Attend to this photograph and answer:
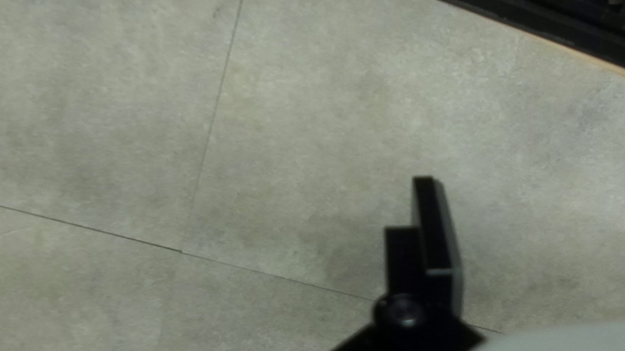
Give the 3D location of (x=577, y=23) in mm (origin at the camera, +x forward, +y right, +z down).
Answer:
(273, 127, -73)

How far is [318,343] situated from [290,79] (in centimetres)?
16.0

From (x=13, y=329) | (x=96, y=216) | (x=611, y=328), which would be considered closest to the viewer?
(x=611, y=328)

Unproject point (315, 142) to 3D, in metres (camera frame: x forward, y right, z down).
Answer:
(0.302, 0.002, -0.017)

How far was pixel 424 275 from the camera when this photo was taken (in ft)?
0.36

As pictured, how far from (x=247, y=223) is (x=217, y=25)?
0.10m

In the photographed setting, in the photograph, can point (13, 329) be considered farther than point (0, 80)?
Yes

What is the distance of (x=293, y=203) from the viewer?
317mm

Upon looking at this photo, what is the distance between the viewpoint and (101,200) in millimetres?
323

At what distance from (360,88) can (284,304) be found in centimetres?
13.4

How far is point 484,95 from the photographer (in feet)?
0.94

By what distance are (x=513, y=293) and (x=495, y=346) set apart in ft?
0.91

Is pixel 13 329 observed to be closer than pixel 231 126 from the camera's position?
No

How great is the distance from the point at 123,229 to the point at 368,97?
147 millimetres

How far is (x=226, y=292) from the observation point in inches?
13.50

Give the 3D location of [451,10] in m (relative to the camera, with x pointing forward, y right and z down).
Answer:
(0.271, 0.064, -0.076)

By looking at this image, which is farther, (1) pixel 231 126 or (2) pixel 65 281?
(2) pixel 65 281

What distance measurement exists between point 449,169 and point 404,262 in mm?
189

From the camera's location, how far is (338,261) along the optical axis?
1.085 ft

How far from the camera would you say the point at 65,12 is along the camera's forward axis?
0.28 metres

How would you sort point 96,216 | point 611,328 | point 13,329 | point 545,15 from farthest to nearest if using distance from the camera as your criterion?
point 13,329 > point 96,216 > point 545,15 > point 611,328

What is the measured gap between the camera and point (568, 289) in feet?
1.08

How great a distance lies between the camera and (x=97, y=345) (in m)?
0.36
